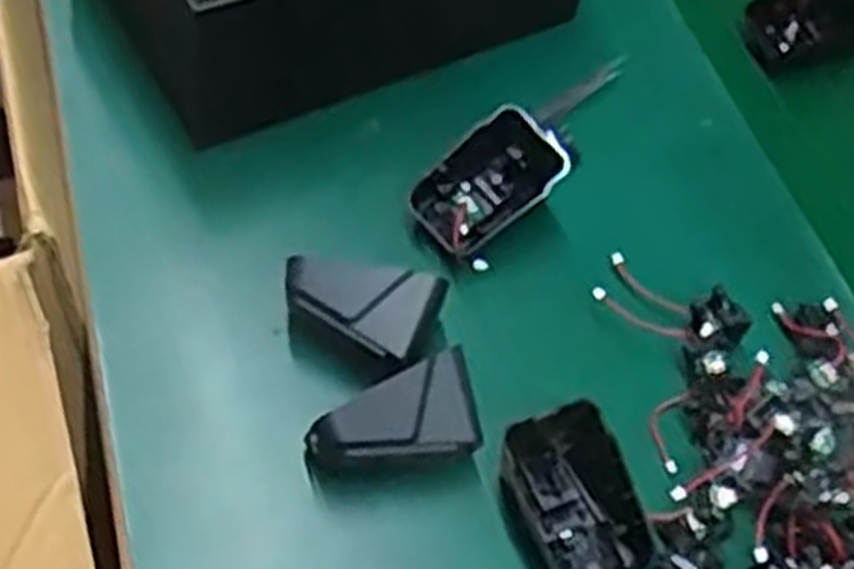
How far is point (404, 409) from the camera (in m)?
0.441
